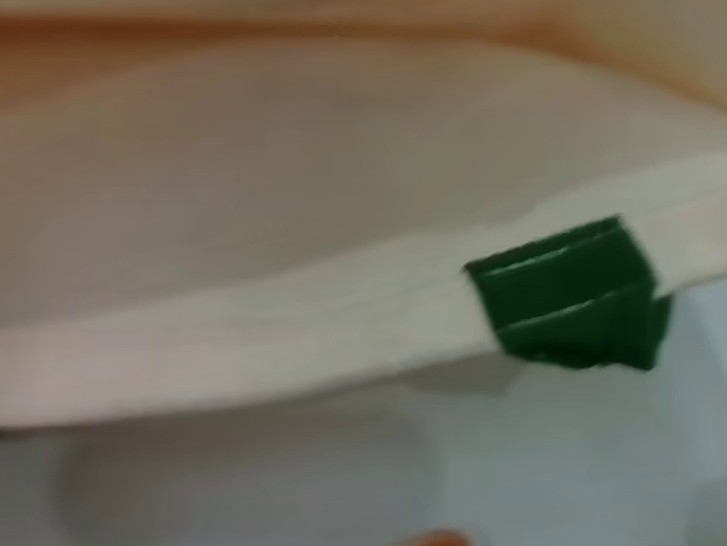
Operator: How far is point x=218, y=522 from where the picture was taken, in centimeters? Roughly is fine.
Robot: ~31 cm.
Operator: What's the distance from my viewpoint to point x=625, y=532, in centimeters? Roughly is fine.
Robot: ~30 cm.
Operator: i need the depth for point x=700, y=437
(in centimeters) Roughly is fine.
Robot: ~32 cm.
